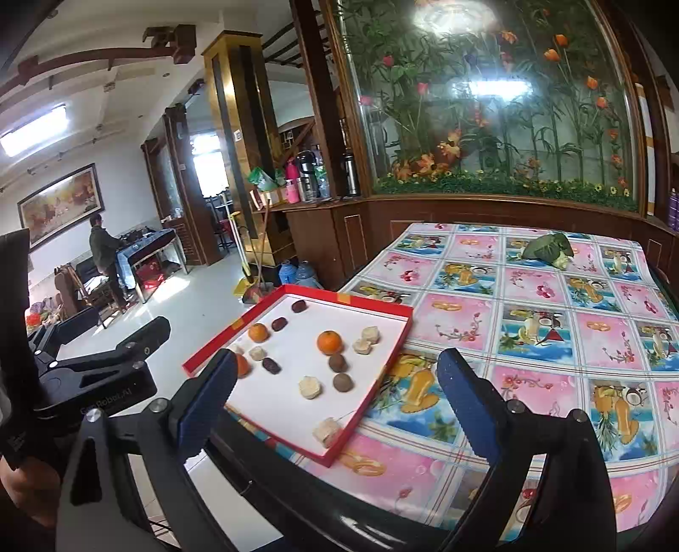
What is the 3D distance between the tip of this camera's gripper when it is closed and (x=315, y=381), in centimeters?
19.2

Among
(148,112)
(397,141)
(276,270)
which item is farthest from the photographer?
(148,112)

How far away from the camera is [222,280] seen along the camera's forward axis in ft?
9.537

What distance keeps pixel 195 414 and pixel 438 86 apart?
5.293 feet

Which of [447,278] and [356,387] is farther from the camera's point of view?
[447,278]

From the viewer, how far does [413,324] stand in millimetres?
398

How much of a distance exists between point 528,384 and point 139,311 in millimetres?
3624

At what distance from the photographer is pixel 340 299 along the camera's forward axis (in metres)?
0.454

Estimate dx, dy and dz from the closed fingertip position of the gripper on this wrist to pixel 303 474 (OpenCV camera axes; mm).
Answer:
(-34, 155, 76)

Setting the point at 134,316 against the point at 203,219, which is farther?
the point at 203,219

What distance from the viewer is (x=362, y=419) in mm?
262

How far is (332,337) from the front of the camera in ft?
1.143

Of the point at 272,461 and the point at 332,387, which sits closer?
the point at 272,461

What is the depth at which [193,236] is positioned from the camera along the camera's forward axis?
3.433 m

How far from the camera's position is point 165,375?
4.933 feet

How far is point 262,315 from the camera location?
1.530ft

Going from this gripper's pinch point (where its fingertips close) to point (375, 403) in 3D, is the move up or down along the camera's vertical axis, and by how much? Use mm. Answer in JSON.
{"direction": "down", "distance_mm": 107}

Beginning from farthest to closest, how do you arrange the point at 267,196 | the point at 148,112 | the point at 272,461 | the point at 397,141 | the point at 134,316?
the point at 148,112, the point at 134,316, the point at 267,196, the point at 397,141, the point at 272,461

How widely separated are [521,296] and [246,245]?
93.92 inches

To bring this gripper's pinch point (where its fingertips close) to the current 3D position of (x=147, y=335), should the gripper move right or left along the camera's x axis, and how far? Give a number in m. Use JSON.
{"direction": "left", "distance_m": 0.124}

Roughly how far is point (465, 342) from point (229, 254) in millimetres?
3977

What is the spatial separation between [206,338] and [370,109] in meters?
2.023

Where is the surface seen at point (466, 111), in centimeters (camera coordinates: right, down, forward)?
(70.1, -90.8, 106.8)

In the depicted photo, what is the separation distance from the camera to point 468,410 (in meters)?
0.079

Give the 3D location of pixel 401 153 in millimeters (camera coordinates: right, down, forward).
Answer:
(392, -768, 1417)

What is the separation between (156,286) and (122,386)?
4077 mm

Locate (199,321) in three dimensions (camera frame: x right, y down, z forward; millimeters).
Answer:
(-1242, 373, 2128)
